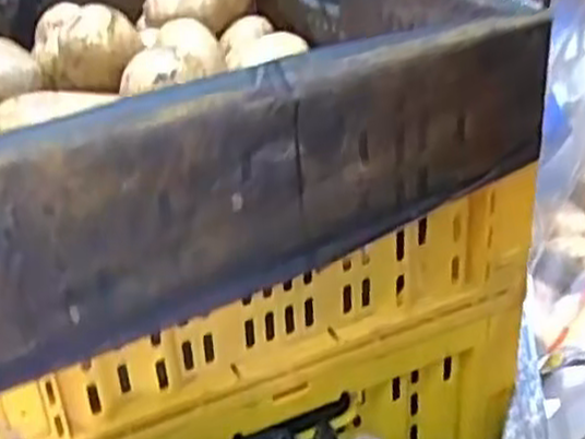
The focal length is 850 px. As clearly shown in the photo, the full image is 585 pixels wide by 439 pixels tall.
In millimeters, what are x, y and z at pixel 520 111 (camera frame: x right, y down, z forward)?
(145, -69, 571)

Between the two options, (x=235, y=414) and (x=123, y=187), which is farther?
(x=235, y=414)

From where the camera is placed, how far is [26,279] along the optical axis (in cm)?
45.9

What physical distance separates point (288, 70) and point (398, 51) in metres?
0.075

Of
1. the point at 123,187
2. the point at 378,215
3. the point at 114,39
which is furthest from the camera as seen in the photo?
the point at 114,39

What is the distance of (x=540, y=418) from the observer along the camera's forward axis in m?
0.683

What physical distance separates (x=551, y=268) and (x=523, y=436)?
0.760ft

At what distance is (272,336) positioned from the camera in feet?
1.904

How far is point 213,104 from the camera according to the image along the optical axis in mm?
468

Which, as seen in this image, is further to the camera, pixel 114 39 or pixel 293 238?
pixel 114 39

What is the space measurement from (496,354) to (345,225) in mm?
207

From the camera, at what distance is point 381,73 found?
0.508m

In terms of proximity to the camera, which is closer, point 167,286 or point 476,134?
point 167,286

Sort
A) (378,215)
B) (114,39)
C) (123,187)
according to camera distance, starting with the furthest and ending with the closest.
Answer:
(114,39), (378,215), (123,187)

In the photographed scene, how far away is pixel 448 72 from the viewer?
0.520 metres

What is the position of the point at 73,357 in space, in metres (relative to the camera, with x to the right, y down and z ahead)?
(-0.130, 0.082, 0.490)

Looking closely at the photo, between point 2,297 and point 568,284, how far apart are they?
59.5 cm

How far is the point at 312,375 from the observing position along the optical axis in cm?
59.0

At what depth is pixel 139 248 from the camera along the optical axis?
491 mm

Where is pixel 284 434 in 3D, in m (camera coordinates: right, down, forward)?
(-0.006, 0.155, 0.612)

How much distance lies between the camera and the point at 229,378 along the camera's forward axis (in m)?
0.568

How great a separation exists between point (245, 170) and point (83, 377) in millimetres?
161

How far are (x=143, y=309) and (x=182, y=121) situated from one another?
0.122 metres
